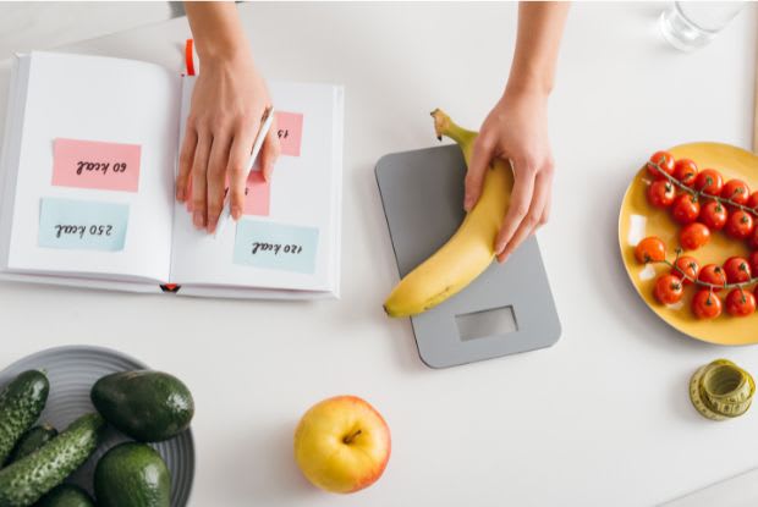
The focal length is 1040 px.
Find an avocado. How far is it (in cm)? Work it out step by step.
Position in the image: (144, 403)
Endpoints: (91, 392), (192, 414)
Apparent size = √((192 − 91)² + (414 − 392)²) = 103 px
Real size ≈ 8.1 cm
Depth = focal length × real size ÷ apparent size = 1040 × 8.1 ÷ 103 = 81.8 cm
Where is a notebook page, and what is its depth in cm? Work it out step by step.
Position in the image: (276, 207)
Endpoints: (235, 285), (338, 87)
Apparent size = √((338 − 235)² + (285 − 87)²) = 223 px
Real size ≈ 20.1 cm
Depth = focal length × real size ÷ apparent size = 1040 × 20.1 ÷ 223 = 93.7 cm
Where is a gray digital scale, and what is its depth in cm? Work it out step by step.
Position in the image: (488, 297)
Endpoints: (395, 155), (512, 353)
Apparent size = √((512 − 395)² + (353 − 155)²) = 230 px
Real size ≈ 21.4 cm
Depth = focal length × real size ÷ apparent size = 1040 × 21.4 ÷ 230 = 96.8 cm
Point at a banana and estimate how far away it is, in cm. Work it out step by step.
Position in the image: (465, 238)
Endpoints: (421, 312), (477, 133)
Apparent size = √((477 − 421)² + (312 − 133)²) = 188 px
Real size ≈ 16.6 cm
Depth = focal length × real size ÷ apparent size = 1040 × 16.6 ÷ 188 = 91.8 cm
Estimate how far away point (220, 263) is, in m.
0.92
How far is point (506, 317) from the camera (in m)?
0.97
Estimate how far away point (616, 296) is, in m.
0.99
